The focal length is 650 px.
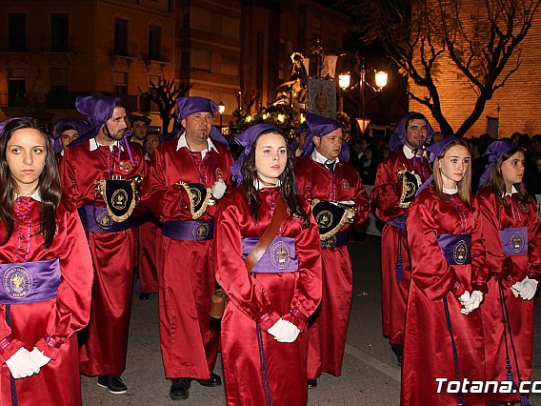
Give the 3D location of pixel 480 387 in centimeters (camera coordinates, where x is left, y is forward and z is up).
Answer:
(-153, 476, -134)

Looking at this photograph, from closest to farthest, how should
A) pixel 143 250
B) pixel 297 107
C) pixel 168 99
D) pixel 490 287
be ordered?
pixel 490 287
pixel 143 250
pixel 297 107
pixel 168 99

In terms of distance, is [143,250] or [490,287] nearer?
[490,287]

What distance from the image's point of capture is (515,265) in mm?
5231

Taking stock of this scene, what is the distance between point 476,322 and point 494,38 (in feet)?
54.0

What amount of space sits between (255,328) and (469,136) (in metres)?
19.0

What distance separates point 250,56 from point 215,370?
49.3 m

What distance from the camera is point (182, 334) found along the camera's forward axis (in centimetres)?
576

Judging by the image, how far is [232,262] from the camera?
395 centimetres

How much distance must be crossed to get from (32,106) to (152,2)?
11.1 meters

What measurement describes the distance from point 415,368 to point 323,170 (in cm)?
210

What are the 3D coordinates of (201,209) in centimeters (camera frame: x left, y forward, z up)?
(59, 562, -5)

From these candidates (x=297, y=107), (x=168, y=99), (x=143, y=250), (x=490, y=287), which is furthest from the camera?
(x=168, y=99)

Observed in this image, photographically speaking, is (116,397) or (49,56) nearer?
(116,397)

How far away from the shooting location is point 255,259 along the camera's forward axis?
13.1 ft

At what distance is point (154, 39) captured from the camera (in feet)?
152

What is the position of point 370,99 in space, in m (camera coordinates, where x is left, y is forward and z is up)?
(-7.12, 46.24, 7.32)

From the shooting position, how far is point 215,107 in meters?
5.98

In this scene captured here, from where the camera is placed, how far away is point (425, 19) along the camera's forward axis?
1924cm

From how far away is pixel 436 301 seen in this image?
4727 mm

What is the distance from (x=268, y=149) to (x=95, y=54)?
40.2 meters

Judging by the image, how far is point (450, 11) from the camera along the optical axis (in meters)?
20.1

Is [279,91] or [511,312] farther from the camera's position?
[279,91]
